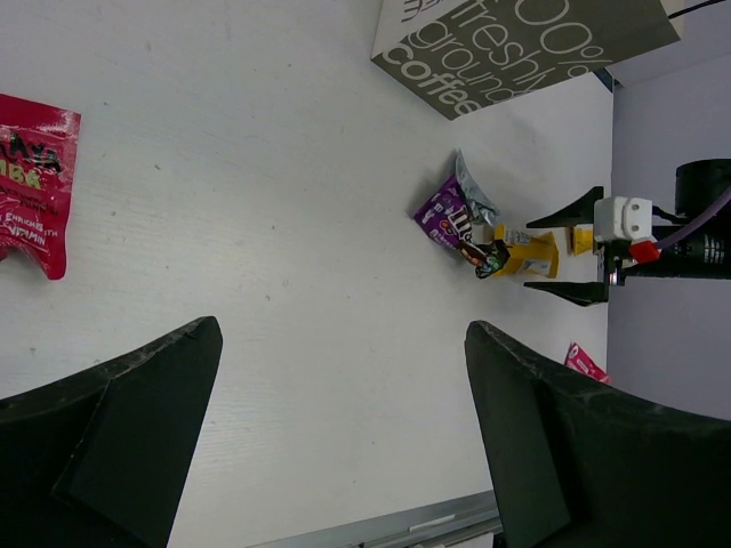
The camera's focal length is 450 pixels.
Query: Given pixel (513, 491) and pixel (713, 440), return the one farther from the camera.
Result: pixel (513, 491)
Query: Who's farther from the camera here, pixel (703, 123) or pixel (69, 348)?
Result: pixel (703, 123)
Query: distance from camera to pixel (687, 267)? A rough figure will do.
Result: 17 inches
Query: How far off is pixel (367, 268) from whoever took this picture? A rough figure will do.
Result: 17 inches
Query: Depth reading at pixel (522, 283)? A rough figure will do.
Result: 24 inches
